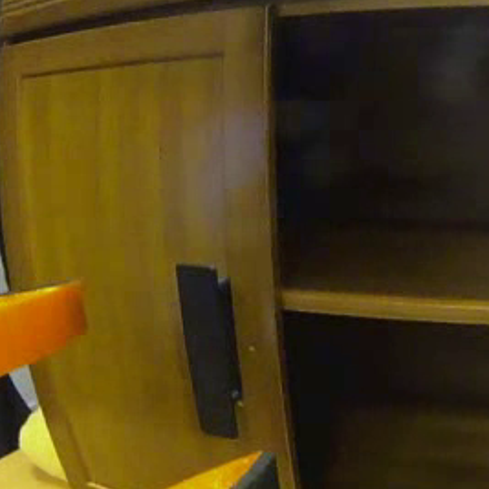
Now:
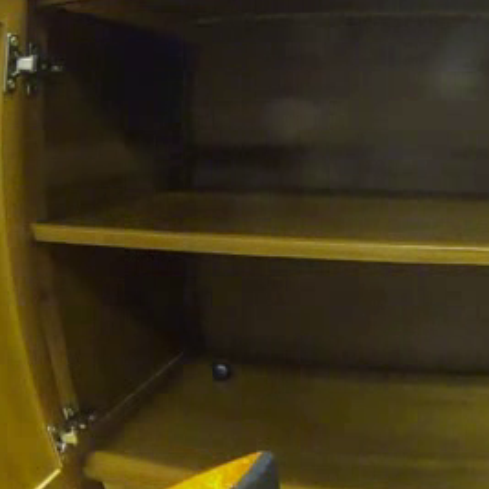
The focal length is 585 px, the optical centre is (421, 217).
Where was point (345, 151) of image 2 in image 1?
[363, 177]
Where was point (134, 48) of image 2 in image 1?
hidden
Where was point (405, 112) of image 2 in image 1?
[423, 137]
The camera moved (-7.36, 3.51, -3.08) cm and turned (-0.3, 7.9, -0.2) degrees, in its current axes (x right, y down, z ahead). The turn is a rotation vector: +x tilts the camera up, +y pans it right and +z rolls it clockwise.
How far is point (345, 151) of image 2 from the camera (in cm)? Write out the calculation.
In image 1: (363, 177)
Lens distortion: too large to triangulate
Estimated depth ≈ 74.0 cm
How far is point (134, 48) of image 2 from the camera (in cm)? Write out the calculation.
In image 1: hidden, so can't triangulate
Estimated depth ≈ 57.4 cm
